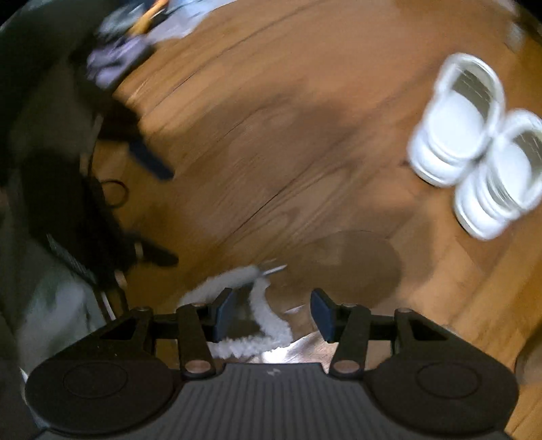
[request] How far is pixel <460, 221> from where the picture was taken? Answer in m. Tell me briefly.
[reply] Estimated at 0.26 m.
[request] How far is pixel <437, 290> from where the picture was taken? Answer in m. Tell me briefly.
[reply] Estimated at 0.27 m.
[request] How far is pixel <248, 309> from where the picture was taken? Answer in m. Tell me briefly.
[reply] Estimated at 0.31 m.
[request] How far is pixel <336, 247> from where the picture was taken? Answer in m. Tell me briefly.
[reply] Estimated at 0.31 m.
[request] How far is pixel <425, 103> from where the picture was taken? Answer in m. Tell me briefly.
[reply] Estimated at 0.32 m.
[request] How far is pixel <335, 28> from where the picture was taken? Answer in m. Tell me briefly.
[reply] Estimated at 0.38 m.
[request] What's the distance to pixel <166, 103> from the camera position? Answer in m. Answer in a sentence.
[reply] Pixel <166, 103> sits about 0.42 m away.
